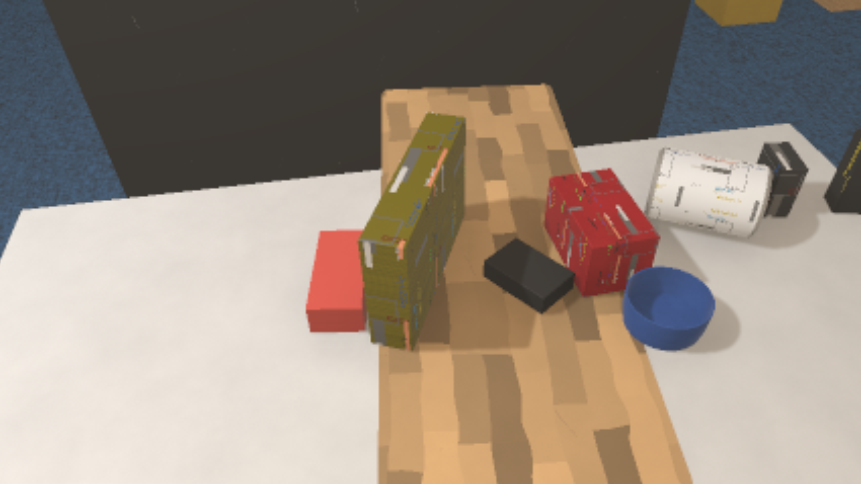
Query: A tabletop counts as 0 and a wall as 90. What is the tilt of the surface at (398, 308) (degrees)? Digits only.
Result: 90
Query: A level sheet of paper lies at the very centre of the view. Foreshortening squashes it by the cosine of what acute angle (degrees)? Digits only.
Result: 49
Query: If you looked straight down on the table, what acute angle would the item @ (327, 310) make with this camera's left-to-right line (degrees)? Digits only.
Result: 90
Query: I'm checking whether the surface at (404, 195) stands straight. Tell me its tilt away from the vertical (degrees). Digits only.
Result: 90
